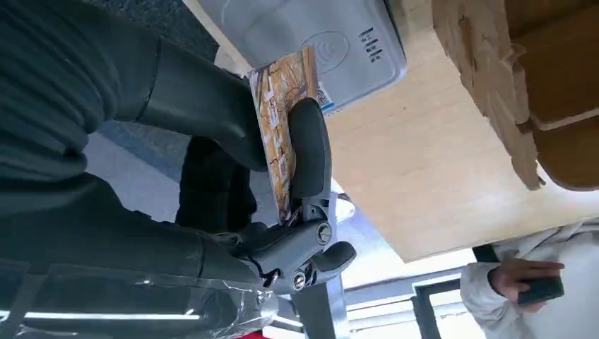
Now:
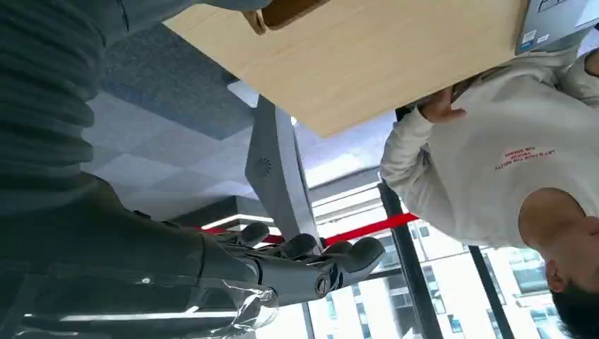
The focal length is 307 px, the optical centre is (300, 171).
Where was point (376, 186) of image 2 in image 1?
[410, 299]
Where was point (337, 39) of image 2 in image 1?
[475, 166]
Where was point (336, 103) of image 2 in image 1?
[438, 229]
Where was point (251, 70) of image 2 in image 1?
[364, 189]
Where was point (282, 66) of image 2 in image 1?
[400, 187]
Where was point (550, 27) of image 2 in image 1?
out of view
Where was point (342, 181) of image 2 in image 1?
[373, 287]
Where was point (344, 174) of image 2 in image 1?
[375, 280]
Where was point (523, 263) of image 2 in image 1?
out of view
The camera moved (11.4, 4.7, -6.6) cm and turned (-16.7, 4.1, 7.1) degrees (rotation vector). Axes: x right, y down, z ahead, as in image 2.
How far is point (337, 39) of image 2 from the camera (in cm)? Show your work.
In image 1: (475, 166)
Lens distortion: small
Corrected for the turn = (475, 166) rotated by (16.7, -4.1, -7.1) degrees = (448, 54)
Shift in x = 448 - 337 = 111 px
Pixels from centre = 448 - 300 = 148 px
Depth = (focal length * move right - pixels from centre * move ahead) / shift = (307 * 11.4 - 148 * (-6.6)) / 111 = (3499.8 - (-976.8)) / 111 = 4476.6 / 111 = 40.3 cm
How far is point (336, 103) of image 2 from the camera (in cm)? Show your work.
In image 1: (438, 229)
Lens distortion: small
Corrected for the turn = (438, 229) rotated by (16.7, -4.1, -7.1) degrees = (412, 123)
Shift in x = 412 - 336 = 76 px
Pixels from centre = 412 - 300 = 112 px
Depth = (focal length * move right - pixels from centre * move ahead) / shift = (307 * 11.4 - 112 * (-6.6)) / 76 = (3499.8 - (-739.2)) / 76 = 4239 / 76 = 55.8 cm
